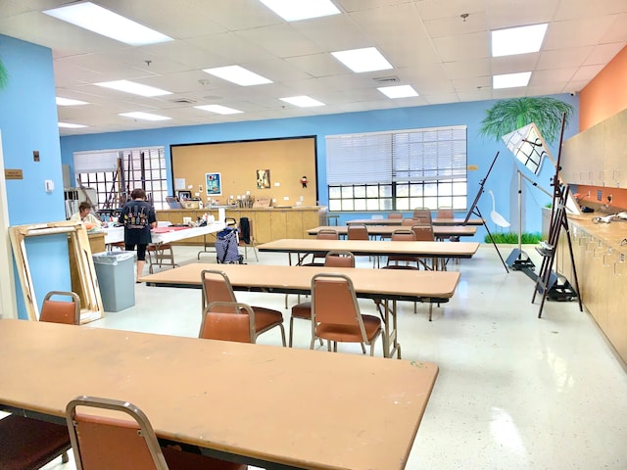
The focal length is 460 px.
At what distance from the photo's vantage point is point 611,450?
2.44 metres

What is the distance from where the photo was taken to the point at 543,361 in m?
3.67

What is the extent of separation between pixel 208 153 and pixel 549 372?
10.4 metres

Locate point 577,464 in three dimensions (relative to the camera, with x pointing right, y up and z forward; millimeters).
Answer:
(1349, -1174, 2328)

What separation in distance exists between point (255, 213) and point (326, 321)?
8.22m

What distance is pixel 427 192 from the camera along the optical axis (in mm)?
10609

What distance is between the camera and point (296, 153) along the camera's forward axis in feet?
37.7

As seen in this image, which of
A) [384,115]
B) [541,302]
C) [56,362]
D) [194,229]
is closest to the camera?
[56,362]

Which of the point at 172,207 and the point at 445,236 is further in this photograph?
the point at 172,207

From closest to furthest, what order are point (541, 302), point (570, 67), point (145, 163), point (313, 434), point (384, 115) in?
point (313, 434) → point (541, 302) → point (570, 67) → point (384, 115) → point (145, 163)

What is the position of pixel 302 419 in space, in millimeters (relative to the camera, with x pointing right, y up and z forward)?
(-35, -570, 1405)

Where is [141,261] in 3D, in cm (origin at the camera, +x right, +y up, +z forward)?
(-275, -43, 729)

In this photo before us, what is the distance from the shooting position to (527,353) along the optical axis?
12.6ft

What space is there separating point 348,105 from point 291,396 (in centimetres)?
890

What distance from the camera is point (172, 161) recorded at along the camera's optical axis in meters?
12.6

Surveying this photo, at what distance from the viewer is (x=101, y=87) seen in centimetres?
730

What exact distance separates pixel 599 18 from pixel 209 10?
160 inches

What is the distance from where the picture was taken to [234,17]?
4527mm

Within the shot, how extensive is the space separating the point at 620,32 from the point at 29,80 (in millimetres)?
6745

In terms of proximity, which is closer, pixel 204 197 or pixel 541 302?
pixel 541 302

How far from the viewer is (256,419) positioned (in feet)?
4.64

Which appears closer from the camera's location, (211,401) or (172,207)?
(211,401)

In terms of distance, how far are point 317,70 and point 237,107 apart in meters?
3.34
